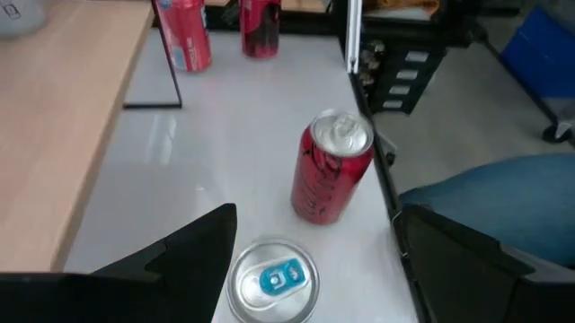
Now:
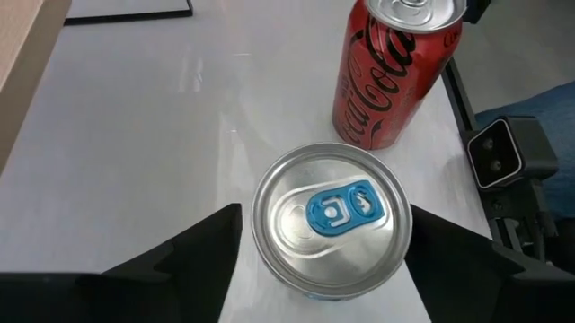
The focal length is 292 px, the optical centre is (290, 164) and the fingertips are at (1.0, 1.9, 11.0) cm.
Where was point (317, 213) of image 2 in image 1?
[266, 281]
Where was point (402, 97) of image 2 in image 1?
[338, 192]
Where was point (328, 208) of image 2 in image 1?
[273, 277]
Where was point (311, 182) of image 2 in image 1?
[263, 261]
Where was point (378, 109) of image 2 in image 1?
[322, 199]
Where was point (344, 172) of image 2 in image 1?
[283, 254]
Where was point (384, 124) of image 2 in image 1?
[328, 208]
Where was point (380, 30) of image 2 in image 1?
[320, 152]
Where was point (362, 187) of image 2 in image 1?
[293, 263]
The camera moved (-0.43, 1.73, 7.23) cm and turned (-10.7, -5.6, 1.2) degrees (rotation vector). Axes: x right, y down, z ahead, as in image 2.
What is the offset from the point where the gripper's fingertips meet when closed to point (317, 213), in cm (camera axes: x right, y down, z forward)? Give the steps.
Match in image 1: (266, 281)
Lens distortion: small
Corrected for the turn = (266, 281) rotated by (10.7, 5.6, -1.2) degrees = (297, 221)
Shift in x = 297 - 317 = -20 px
Pixels from centre = 297 - 290 = 7 px
Depth = (focal length * move right - pixels from centre * move ahead) / shift = (292 * (-0.43) - 7 * 7.23) / (-20) = (-125.56 - 50.61) / (-20) = -176.17 / (-20) = 8.8 cm
Right of the camera = (x - centre x) * depth / focal length = (317 - 290) * 8.8 / 292 = 0.8 cm
Down from the camera = (y - centre y) * depth / focal length = (213 - 164) * 8.8 / 292 = 1.5 cm
Offset = (right, down, depth) - fingertips = (0.8, 1.5, 8.8) - (1.0, 1.9, 11.0) = (-0.2, -0.4, -2.2) cm
Would closing now pinch that exact spot? maybe
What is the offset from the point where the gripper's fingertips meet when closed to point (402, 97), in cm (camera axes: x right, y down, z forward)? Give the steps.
Match in image 1: (338, 192)
Lens distortion: small
Corrected for the turn = (338, 192) rotated by (10.7, 5.6, -1.2) degrees = (368, 136)
Shift in y = 136 - 97 = 39 px
Pixels from centre = 136 - 164 = -28 px
Depth = (focal length * move down - pixels from centre * move ahead) / shift = (292 * 1.73 - (-28) * 7.23) / 39 = (505.16 - (-202.44)) / 39 = 707.6 / 39 = 18.1 cm
Right of the camera = (x - centre x) * depth / focal length = (402 - 290) * 18.1 / 292 = 6.9 cm
Down from the camera = (y - centre y) * depth / focal length = (97 - 164) * 18.1 / 292 = -4.2 cm
Offset = (right, down, depth) - fingertips = (6.9, -4.2, 18.1) - (1.0, 1.9, 11.0) = (5.9, -6.1, 7.1) cm
Would closing now pinch that exact spot? no
